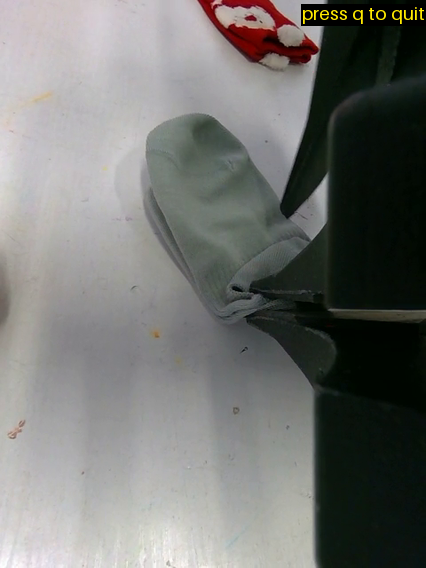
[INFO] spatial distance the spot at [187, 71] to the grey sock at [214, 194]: 13 cm
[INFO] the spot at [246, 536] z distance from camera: 12 cm
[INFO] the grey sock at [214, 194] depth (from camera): 17 cm
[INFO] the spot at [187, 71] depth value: 24 cm
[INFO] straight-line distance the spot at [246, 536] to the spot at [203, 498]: 2 cm
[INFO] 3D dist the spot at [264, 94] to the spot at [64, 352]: 24 cm
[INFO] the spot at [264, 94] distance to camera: 26 cm
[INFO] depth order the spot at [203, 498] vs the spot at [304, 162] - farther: The spot at [304, 162]
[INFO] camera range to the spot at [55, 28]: 21 cm
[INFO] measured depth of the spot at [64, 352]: 12 cm
